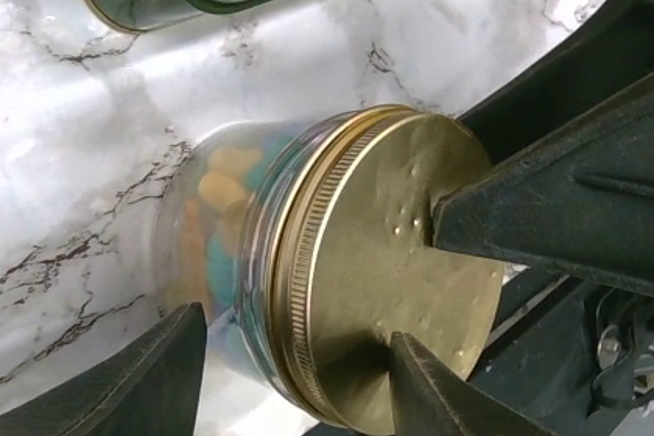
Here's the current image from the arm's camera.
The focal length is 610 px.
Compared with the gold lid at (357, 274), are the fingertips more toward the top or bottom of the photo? Bottom.
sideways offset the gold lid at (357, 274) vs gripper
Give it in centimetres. Right 1.5 centimetres.
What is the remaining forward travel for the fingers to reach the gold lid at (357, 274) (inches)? 0.3 inches.
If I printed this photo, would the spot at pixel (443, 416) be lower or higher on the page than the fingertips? Lower.
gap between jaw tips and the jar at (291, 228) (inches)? 1.2 inches.
